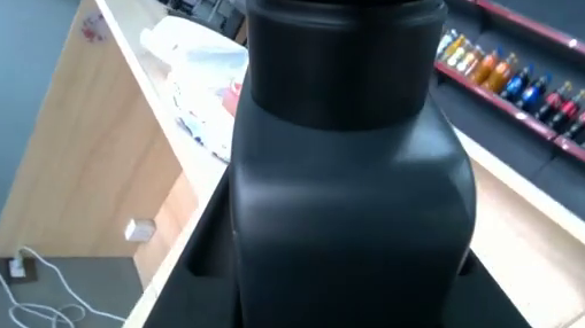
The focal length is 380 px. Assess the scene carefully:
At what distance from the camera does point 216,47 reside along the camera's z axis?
554 mm

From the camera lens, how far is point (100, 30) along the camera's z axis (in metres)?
0.884

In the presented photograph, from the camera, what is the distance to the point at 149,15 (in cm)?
81.1

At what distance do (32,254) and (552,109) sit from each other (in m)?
2.317

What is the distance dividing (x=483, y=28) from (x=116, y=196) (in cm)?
214.6

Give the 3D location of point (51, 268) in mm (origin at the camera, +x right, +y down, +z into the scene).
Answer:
(-763, 333, 1151)

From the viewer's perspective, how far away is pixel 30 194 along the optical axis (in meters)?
1.050

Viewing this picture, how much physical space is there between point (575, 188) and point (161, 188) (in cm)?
185.7

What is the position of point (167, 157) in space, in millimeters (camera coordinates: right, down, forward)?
(-398, -19, 1183)

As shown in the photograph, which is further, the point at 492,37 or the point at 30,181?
the point at 492,37

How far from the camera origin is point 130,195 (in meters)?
1.213

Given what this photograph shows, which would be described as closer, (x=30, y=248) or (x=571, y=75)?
(x=30, y=248)

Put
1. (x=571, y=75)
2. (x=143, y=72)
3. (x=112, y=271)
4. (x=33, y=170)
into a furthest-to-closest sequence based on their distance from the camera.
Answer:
(x=571, y=75)
(x=112, y=271)
(x=33, y=170)
(x=143, y=72)

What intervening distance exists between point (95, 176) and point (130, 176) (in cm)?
9.8

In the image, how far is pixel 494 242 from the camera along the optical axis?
627mm

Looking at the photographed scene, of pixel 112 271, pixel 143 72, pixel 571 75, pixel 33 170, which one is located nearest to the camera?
pixel 143 72

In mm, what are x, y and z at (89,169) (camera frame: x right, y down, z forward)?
(-598, 16, 1087)

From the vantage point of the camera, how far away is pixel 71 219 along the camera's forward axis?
1.167m

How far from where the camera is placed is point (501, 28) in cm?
211.9

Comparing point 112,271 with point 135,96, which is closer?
point 135,96

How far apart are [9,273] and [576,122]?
2.376 meters

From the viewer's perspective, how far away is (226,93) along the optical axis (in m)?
0.576

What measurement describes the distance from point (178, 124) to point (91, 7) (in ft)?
1.888
